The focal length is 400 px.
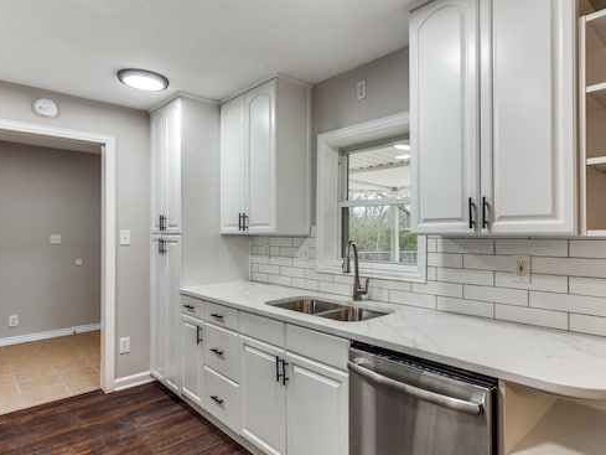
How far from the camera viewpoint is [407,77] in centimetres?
226

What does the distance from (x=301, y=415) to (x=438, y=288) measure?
949 millimetres

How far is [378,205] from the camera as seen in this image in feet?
8.60

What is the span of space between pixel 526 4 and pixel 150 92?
8.53ft

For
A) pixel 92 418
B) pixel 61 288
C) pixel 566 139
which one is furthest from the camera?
pixel 61 288

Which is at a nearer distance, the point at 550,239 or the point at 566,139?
the point at 566,139

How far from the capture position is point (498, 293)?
1831mm

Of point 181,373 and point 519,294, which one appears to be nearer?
point 519,294

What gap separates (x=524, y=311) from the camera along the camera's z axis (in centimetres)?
174

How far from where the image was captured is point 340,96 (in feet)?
8.90

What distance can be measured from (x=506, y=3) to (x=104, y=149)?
3.05 metres

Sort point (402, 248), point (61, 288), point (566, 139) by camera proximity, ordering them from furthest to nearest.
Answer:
1. point (61, 288)
2. point (402, 248)
3. point (566, 139)

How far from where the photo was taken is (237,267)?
11.3 ft

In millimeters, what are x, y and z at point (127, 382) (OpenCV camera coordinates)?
(-1449, 1284, 3444)

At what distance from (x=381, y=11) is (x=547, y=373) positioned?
5.61ft

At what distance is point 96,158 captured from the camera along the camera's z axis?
17.5ft

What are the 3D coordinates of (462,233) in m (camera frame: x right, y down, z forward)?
(0.69, 0.03, 1.67)

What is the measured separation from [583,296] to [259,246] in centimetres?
238

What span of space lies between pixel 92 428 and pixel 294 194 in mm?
2077

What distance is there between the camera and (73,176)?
5183mm

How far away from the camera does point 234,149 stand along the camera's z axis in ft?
10.4

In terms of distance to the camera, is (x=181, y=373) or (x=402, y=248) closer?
(x=402, y=248)

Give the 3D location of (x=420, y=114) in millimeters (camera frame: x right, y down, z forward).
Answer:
(547, -521, 1819)
